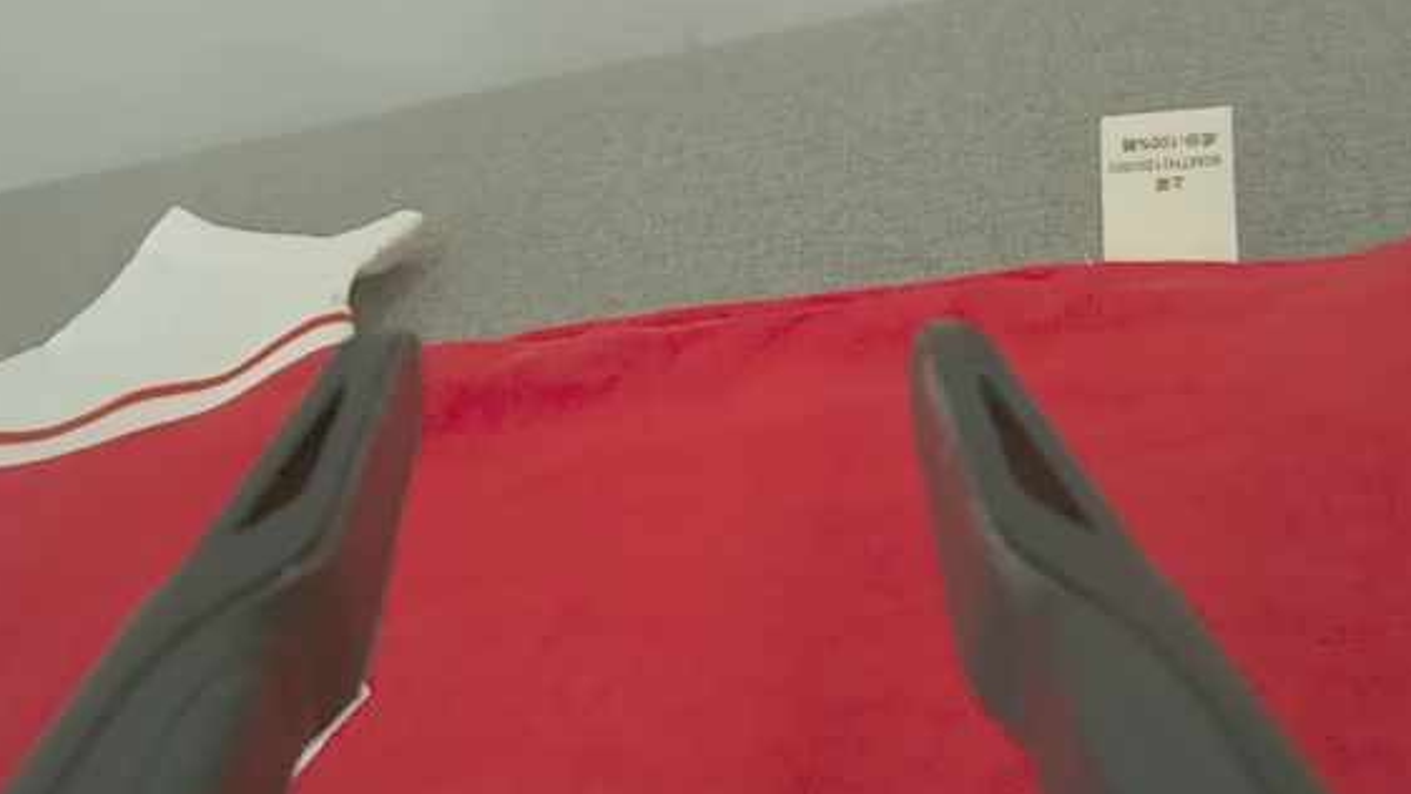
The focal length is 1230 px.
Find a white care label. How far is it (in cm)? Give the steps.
Pixel: (1166, 149)
Edges: (1164, 111), (1170, 259)
Size in pixels = √((1170 - 1164)² + (259 - 111)²) = 148 px
Physical size ≈ 3.0 cm
Distance = focal length · physical size / size in pixels = 1230 · 3.0 / 148 = 24.9 cm
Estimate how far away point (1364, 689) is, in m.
0.170
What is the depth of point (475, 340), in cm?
28.4
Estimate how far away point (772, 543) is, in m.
0.227
